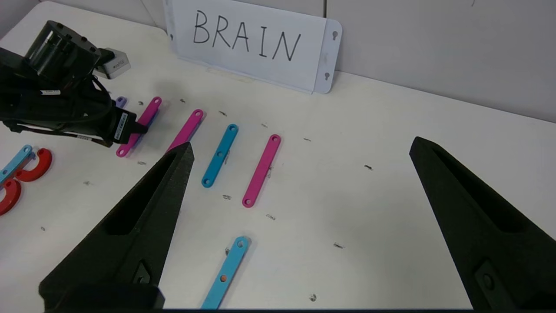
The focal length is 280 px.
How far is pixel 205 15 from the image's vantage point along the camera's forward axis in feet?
1.663

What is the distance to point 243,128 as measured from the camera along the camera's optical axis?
49.1 centimetres

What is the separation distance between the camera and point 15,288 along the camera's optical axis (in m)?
0.419

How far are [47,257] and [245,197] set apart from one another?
0.322m

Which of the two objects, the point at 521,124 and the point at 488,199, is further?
the point at 521,124

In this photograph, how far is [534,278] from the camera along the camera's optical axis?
0.231ft

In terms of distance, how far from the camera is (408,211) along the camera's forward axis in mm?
398

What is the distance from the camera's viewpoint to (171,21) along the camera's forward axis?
54.5 centimetres

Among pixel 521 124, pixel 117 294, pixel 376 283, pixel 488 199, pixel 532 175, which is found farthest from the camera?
pixel 521 124

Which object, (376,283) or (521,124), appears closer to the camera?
(376,283)

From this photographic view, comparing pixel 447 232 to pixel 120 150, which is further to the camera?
pixel 120 150

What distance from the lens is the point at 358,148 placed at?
1.470 ft

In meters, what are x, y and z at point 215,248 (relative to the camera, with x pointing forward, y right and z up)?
(0.410, -0.094, -0.129)

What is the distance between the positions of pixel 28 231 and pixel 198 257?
298 mm

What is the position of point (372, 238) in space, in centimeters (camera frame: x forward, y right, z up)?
(38.9, 12.8, -10.9)

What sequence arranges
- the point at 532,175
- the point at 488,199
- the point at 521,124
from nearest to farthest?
1. the point at 488,199
2. the point at 532,175
3. the point at 521,124

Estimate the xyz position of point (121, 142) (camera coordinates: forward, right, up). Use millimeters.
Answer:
(428, -241, 26)

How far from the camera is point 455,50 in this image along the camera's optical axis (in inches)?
15.55

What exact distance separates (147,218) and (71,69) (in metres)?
0.358

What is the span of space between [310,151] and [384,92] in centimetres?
16.8

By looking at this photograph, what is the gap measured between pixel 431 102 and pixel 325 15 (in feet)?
0.734

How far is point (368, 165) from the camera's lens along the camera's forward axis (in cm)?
43.5

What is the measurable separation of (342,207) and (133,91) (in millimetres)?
458
